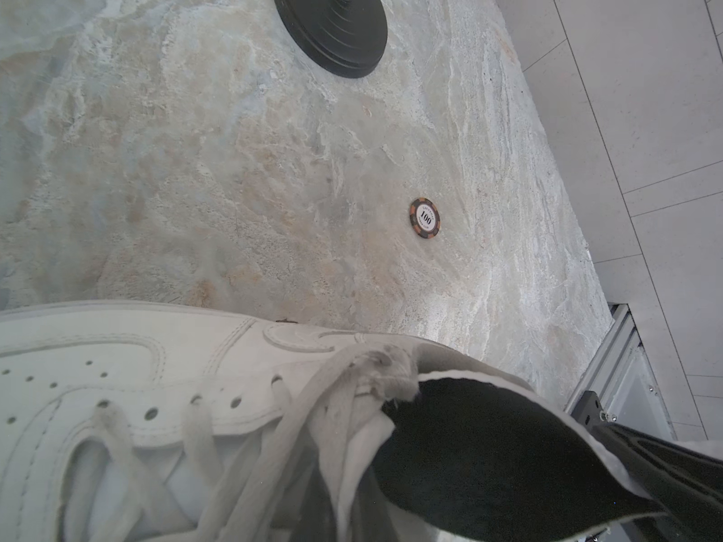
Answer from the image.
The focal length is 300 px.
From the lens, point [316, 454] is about 3 inches away.
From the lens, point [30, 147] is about 6 inches away.
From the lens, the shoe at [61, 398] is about 4 inches away.
